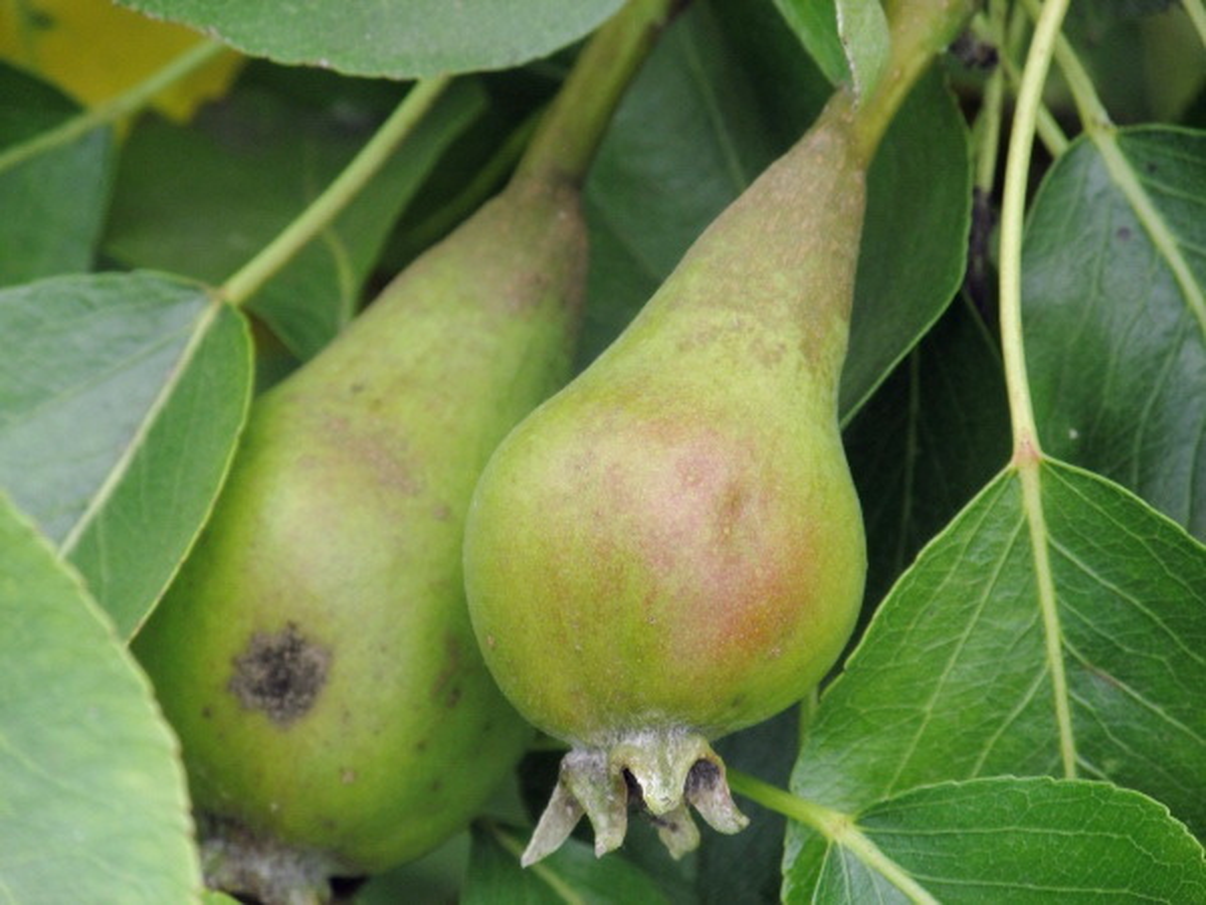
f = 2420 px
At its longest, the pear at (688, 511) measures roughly seven centimetres.
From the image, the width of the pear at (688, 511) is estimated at three centimetres.
